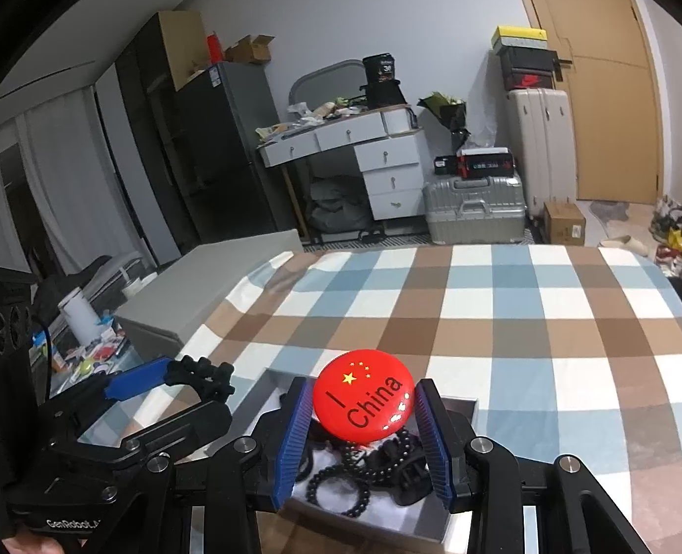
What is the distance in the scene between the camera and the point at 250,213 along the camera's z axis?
6.792ft

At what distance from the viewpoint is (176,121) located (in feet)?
6.312

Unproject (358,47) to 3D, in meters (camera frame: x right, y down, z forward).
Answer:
(0.081, -1.554, 1.615)

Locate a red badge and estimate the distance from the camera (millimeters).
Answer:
[363, 402], 111 millimeters

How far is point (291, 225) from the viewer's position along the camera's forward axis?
84.77 inches

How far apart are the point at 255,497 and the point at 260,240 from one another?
0.661m

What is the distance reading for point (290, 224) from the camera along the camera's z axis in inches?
84.75

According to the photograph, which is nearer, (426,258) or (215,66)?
(426,258)

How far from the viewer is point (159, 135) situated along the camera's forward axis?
2047 millimetres

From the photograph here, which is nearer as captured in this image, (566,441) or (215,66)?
(566,441)

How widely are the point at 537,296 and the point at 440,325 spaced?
0.134m

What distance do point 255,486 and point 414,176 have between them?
1664mm

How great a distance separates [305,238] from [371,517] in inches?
79.08

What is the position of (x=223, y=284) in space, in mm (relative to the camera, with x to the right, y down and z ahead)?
(-212, 9, 520)

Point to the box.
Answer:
(466, 411)

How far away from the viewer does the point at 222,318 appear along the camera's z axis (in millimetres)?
472

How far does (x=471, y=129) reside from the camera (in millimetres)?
1668

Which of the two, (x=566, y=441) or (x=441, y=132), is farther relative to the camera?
(x=441, y=132)

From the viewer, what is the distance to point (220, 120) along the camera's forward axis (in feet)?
5.658
